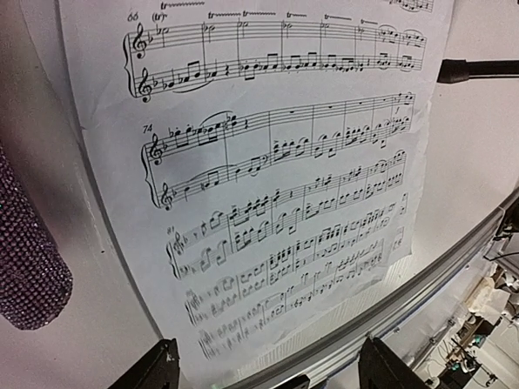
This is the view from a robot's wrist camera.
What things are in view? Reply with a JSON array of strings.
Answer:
["printed sheet music", "glittery purple object", "black rod-like object", "pale surface", "black gripper fingers", "blurry background clutter"]
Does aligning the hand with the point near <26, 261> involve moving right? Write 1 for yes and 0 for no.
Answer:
0
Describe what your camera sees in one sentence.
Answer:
Printed sheet music lies on a pale surface, with a glittery purple object on the left, a black rod-like object at the upper right, and a cluttered area beyond the surface's edge at the lower right.
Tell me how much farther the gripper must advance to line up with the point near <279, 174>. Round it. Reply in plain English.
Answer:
I'd say 0.09 metres.
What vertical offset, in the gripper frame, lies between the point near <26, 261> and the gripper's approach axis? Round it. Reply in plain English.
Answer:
Roughly 0.04 metres up.
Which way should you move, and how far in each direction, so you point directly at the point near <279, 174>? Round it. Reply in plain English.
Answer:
Jog 0.00 metres right and 0.04 metres up.
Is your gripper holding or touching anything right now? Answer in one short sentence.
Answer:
No, your gripper doesn't appear to be holding or touching anything.
